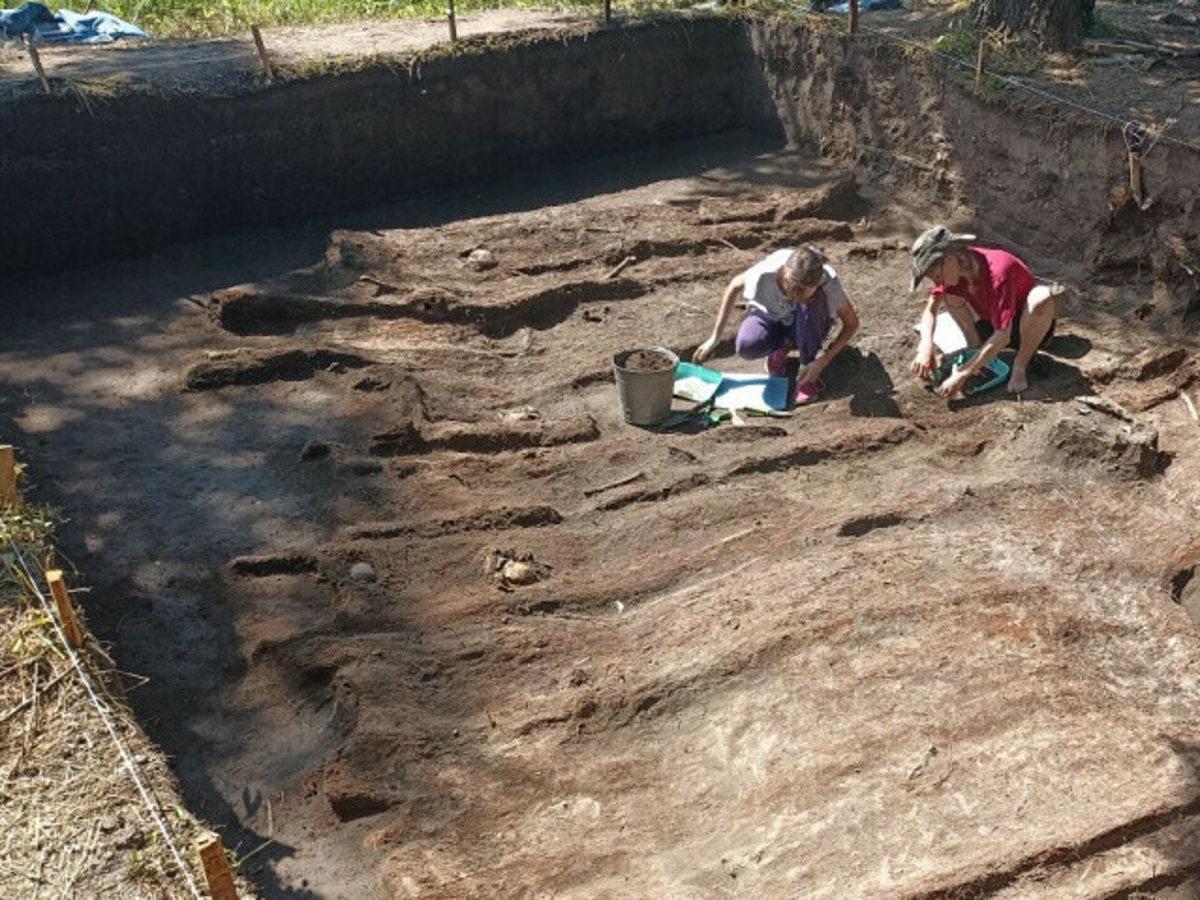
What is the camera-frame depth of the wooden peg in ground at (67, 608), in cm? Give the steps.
Edge pixels: (52, 569), (79, 647)
True size across the line of sight: about 25.7 cm
Size in the image = sqrt((79 - 52)^2 + (647 - 569)^2) = 83 px
Focal length: about 1190 px
Depth = focal length * true size / size in the image = 1190 * 25.7 / 83 = 368.5 cm
